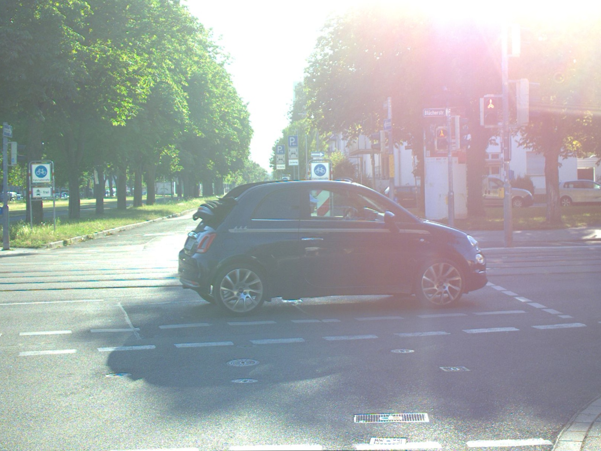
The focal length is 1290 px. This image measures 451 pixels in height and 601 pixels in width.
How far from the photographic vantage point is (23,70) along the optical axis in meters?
36.8

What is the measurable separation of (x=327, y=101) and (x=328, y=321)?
4420 centimetres

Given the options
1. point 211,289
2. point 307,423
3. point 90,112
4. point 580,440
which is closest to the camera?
point 580,440

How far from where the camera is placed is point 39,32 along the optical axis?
36456mm

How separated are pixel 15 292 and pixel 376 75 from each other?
29470 millimetres

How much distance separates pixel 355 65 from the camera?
44.7 m

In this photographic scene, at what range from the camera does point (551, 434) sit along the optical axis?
793cm

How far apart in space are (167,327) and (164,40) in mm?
37962

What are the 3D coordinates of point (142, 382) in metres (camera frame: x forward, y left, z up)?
(10.09, 1.24, -1.22)

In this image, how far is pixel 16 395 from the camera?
950 centimetres

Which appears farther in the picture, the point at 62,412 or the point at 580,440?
the point at 62,412

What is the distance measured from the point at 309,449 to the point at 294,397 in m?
1.74

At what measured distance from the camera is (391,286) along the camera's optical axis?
1438 centimetres

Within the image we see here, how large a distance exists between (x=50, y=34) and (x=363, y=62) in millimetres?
12876

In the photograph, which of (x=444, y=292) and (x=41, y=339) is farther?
(x=444, y=292)

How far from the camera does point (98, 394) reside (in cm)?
964

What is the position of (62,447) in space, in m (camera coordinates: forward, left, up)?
(7.69, 1.42, -1.31)

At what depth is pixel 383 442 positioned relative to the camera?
7774mm

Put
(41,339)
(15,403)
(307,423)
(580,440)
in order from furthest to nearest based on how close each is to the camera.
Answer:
1. (41,339)
2. (15,403)
3. (307,423)
4. (580,440)

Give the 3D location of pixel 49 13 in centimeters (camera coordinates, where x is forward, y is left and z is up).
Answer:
(3782, 737, 618)

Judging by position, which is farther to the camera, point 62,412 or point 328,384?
point 328,384

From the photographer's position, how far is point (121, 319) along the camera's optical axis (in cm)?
1428

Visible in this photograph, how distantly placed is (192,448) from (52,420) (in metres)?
1.34
